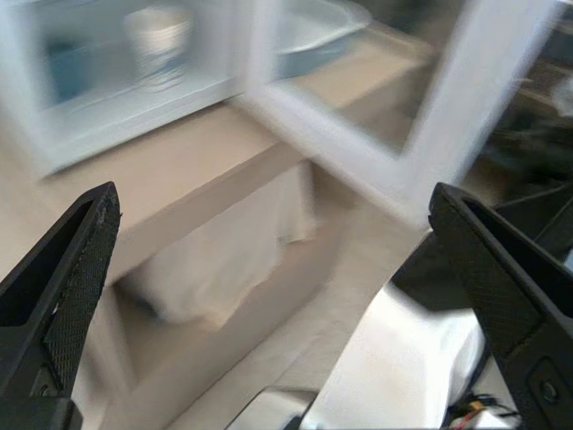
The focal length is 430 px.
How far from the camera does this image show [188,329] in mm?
970

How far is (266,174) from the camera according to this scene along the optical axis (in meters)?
0.757

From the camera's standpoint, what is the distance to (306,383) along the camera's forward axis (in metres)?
1.394

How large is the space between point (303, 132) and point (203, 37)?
228 mm

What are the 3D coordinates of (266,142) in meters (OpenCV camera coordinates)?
(-0.035, -0.123, 0.713)

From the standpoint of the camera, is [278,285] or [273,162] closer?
[273,162]

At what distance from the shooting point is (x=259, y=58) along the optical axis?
65.4cm

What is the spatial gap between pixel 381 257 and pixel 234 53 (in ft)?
4.380

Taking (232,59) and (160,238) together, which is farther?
(232,59)

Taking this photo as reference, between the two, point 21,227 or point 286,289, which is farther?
point 286,289

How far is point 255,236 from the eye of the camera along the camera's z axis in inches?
40.84

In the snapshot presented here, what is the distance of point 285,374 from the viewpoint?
1.397 meters

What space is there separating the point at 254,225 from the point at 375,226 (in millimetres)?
1033

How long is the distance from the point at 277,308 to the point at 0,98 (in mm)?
999

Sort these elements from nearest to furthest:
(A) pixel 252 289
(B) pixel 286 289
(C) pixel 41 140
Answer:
(C) pixel 41 140, (A) pixel 252 289, (B) pixel 286 289

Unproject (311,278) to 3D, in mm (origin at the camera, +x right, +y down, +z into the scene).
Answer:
(81, 211, 1434)

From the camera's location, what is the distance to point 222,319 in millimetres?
1001

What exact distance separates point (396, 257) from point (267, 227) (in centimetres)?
93.2

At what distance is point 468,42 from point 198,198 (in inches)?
15.38

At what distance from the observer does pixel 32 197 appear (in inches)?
20.56

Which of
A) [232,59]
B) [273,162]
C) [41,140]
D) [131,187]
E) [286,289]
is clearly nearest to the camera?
[41,140]

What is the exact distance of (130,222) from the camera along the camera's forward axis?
1.747 feet

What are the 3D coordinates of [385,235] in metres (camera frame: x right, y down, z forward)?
(0.425, 0.089, 1.913)
